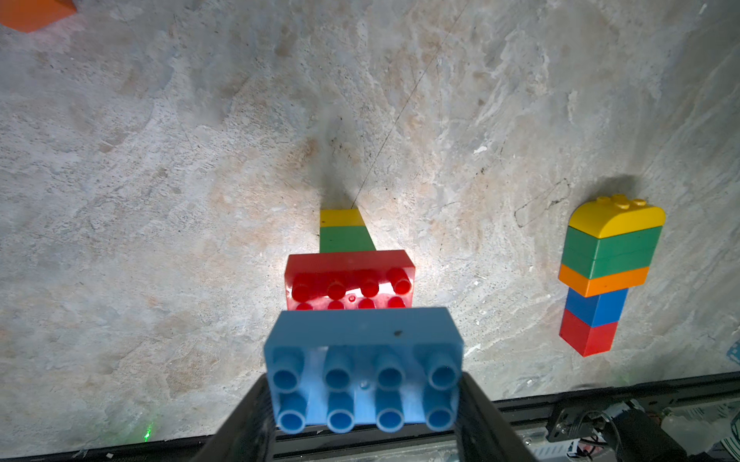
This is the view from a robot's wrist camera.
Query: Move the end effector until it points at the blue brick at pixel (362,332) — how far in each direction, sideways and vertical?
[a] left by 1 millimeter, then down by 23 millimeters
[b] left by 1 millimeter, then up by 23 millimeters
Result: [b] left by 1 millimeter, then up by 23 millimeters
